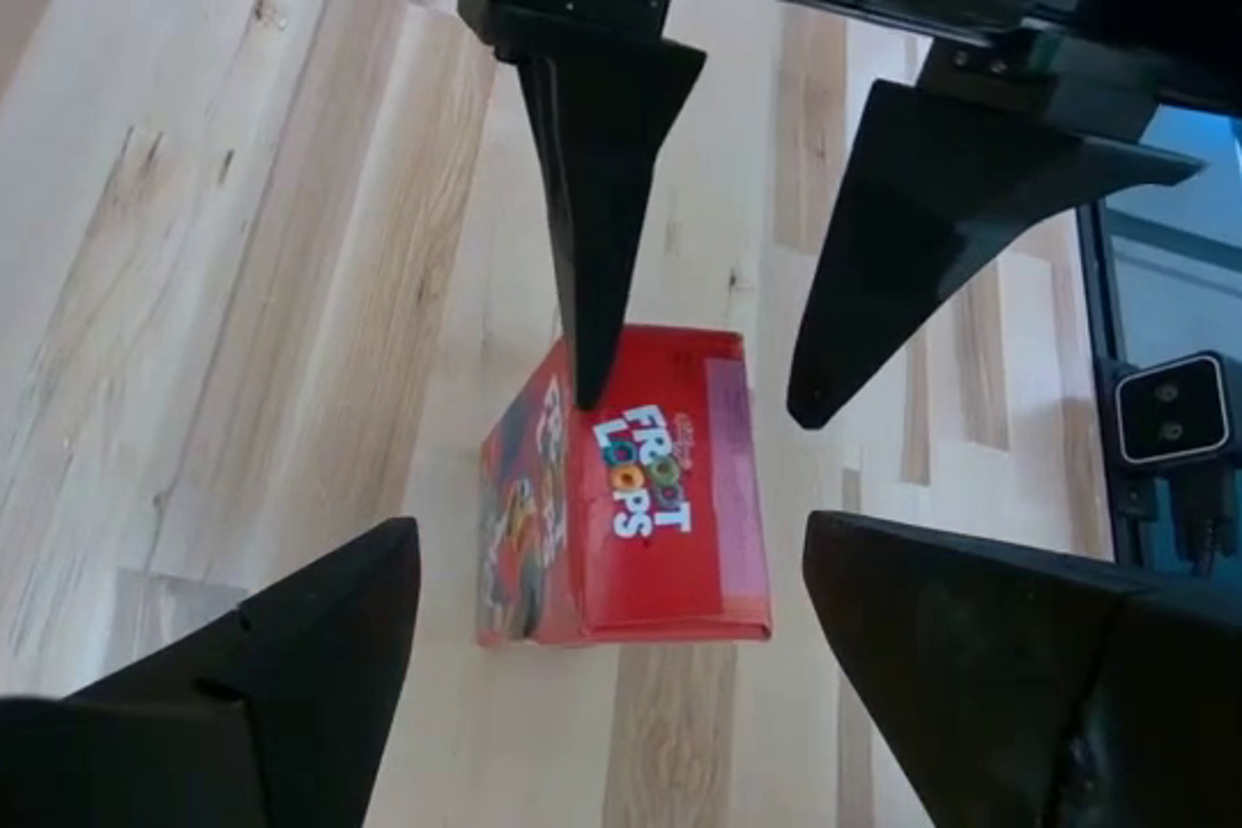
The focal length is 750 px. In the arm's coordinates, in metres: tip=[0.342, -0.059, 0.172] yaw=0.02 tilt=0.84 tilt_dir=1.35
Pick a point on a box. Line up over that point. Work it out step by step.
Box: at (619, 502)
Where the gripper would land: (446, 685)
Error right in the picture ≈ 0.017 m
Error up in the picture ≈ 0.024 m
Picture right, in the arm's axes = (cos(yaw), sin(yaw)) = (cos(0.02), sin(0.02)) = (1.000, 0.020)
Picture up, in the arm's axes = (-sin(yaw), cos(yaw)) = (-0.020, 1.000)
Move = error right × picture right + error up × picture up = 0.017 × (1.000, 0.020) + 0.024 × (-0.020, 1.000) = (0.017, 0.024) m
Target = tip + move = (0.342, -0.059) + (0.017, 0.024) = (0.359, -0.035) m
Distance to move = √(0.017² + 0.024²) = 0.029 m
Lined up before the move (within 0.02 m)? 0.029 ≥ 0.02, so no
